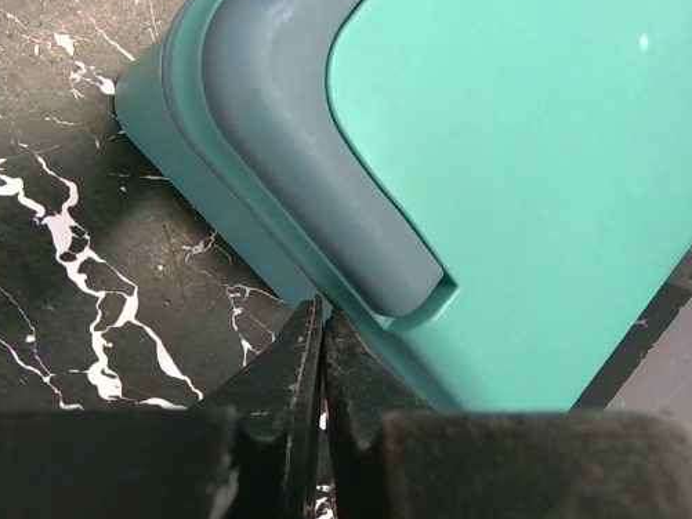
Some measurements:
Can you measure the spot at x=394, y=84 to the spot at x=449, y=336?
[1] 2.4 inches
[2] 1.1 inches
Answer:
1
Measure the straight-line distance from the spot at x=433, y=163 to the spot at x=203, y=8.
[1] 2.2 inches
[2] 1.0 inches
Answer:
1
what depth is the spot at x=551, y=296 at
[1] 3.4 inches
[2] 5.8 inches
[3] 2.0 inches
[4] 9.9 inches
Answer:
2
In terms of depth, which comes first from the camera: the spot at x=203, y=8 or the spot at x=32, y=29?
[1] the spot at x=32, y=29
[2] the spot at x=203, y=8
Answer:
2
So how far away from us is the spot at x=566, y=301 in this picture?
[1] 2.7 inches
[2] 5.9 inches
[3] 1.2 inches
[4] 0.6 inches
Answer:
2
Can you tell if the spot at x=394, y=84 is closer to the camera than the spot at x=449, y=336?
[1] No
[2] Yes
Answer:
2
